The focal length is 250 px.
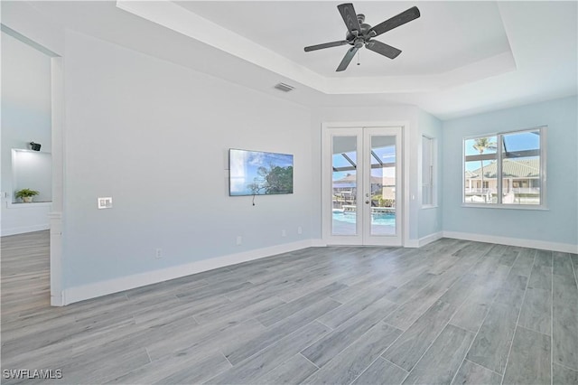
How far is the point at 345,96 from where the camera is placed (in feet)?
15.1

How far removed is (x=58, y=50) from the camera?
2641mm

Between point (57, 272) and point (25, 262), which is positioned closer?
point (57, 272)

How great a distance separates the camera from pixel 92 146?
288 centimetres

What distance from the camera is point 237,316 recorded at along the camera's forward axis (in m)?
2.43

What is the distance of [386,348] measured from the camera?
194cm

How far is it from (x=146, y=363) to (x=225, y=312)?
2.74 ft

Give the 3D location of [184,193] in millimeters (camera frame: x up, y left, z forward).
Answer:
(-20, 1509, 3578)

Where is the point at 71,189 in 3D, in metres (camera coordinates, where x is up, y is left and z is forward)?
(0.04, 2.42, 2.76)

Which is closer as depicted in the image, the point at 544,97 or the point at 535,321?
the point at 535,321

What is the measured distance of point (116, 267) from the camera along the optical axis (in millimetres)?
3016

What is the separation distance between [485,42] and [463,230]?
426 centimetres

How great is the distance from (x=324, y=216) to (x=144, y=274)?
11.3 feet

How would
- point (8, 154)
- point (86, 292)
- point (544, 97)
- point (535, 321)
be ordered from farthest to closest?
point (8, 154) → point (544, 97) → point (86, 292) → point (535, 321)

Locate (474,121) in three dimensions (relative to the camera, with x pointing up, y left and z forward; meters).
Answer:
(1.66, -4.36, 5.80)

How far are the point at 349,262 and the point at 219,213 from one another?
2.30m

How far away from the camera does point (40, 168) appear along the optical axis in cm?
746

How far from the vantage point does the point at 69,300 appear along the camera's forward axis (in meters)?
2.70

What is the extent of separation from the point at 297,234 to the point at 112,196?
10.5 ft

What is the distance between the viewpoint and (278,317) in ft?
7.90

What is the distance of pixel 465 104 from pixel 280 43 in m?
4.06

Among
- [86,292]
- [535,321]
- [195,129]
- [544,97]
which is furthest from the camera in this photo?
[544,97]

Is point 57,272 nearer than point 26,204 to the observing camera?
Yes
